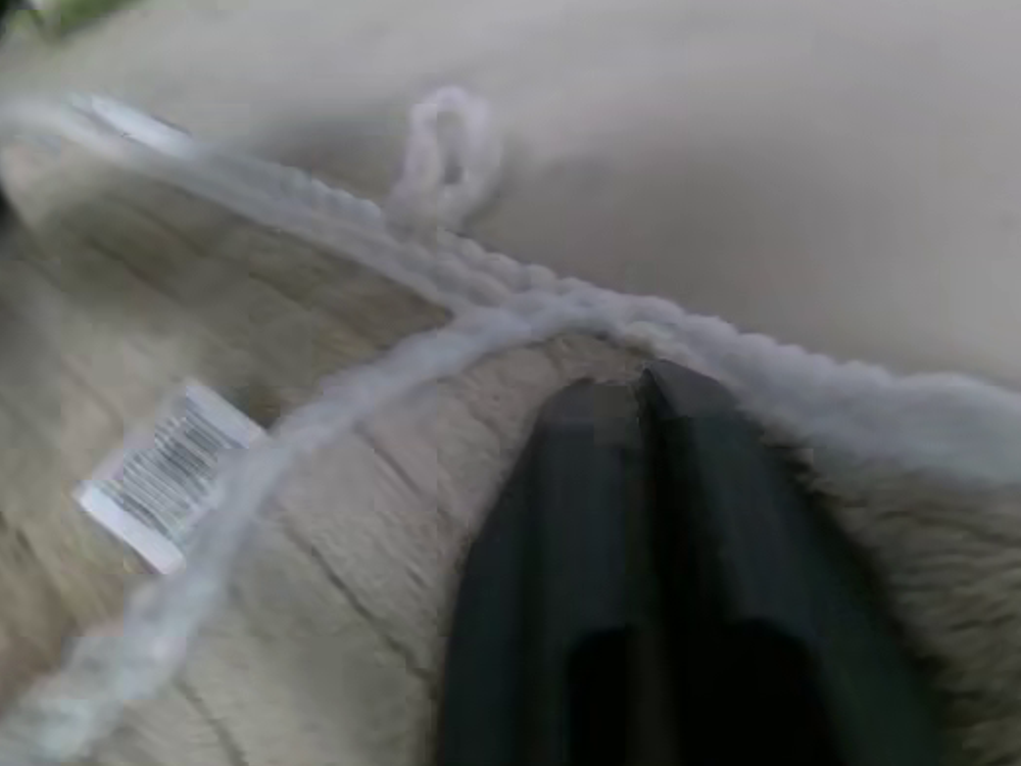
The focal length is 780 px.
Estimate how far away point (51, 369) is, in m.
0.15
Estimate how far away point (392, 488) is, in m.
0.10
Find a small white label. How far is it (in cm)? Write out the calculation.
Pixel: (151, 492)
Endpoints: (120, 537), (227, 404)
Span in the image = sqrt((227 - 120)**2 + (537 - 404)**2) = 171 px
Real span ~ 2.4 cm
Depth = focal length * real span / span in the image = 780 * 2.4 / 171 = 10.9 cm
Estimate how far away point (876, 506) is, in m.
0.08
